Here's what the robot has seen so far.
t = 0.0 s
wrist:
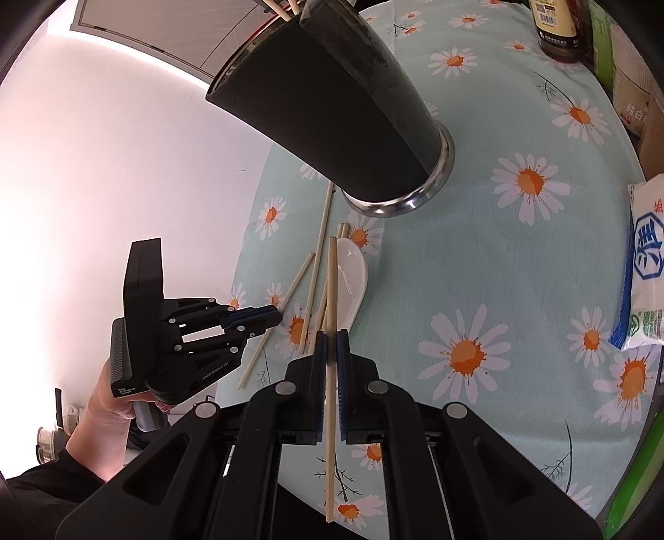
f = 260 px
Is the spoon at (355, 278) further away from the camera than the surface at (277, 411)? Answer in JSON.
{"answer": true}
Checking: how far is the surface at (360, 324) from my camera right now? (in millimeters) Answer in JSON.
{"answer_mm": 202}
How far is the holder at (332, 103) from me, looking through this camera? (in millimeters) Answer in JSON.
{"answer_mm": 110}
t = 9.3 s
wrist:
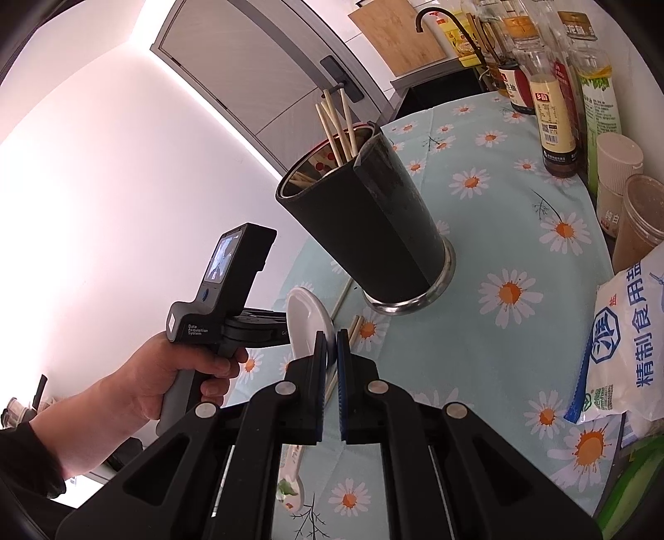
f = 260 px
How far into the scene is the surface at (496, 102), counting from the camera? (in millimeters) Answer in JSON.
{"answer_mm": 368}
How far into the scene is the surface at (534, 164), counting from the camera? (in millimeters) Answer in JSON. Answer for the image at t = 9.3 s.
{"answer_mm": 234}
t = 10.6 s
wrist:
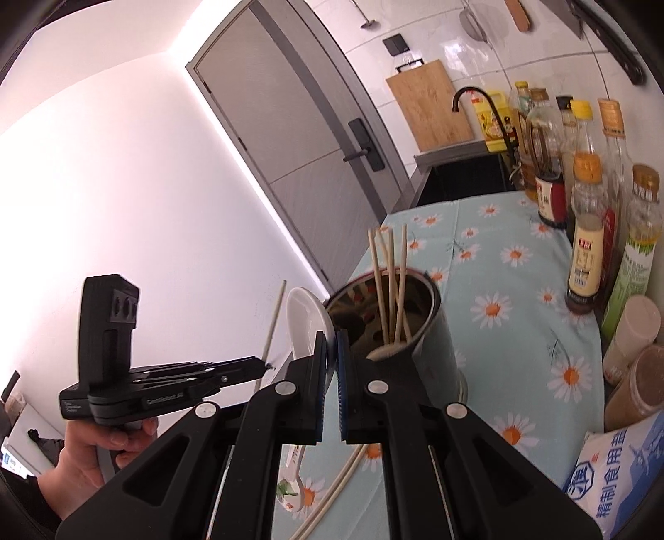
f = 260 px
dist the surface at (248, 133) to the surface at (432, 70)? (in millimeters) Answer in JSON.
{"answer_mm": 1091}
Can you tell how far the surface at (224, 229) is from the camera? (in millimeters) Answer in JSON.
{"answer_mm": 1436}
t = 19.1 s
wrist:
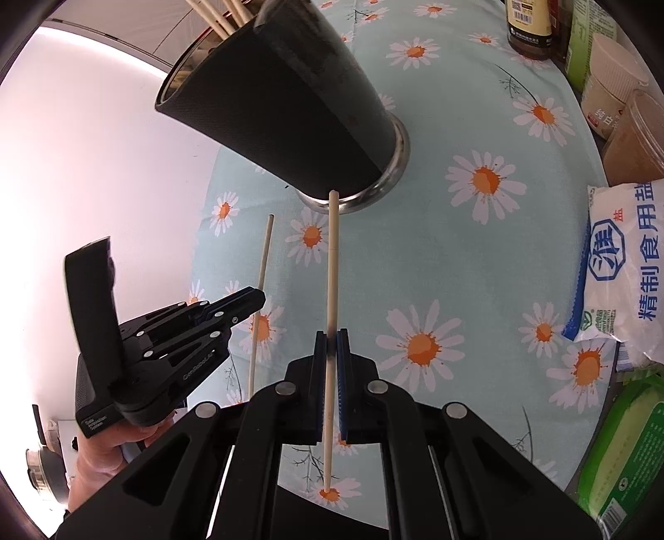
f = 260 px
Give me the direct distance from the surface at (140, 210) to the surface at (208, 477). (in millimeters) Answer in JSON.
{"answer_mm": 1452}
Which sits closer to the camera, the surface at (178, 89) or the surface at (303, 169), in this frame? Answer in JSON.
{"answer": "surface at (178, 89)"}
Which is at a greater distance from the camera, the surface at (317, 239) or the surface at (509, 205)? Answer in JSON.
{"answer": "surface at (317, 239)"}
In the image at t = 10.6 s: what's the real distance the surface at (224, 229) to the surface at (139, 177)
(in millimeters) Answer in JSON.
{"answer_mm": 629}
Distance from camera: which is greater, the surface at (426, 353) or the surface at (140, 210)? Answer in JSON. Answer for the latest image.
{"answer": "surface at (140, 210)"}
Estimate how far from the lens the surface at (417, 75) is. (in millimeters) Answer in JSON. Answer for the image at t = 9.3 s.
{"answer_mm": 758}
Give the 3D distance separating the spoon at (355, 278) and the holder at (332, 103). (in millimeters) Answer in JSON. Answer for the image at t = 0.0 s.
{"answer_mm": 127}
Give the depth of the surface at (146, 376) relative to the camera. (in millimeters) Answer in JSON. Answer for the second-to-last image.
{"answer_mm": 151}
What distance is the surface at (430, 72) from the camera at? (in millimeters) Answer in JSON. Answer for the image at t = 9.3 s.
{"answer_mm": 703}
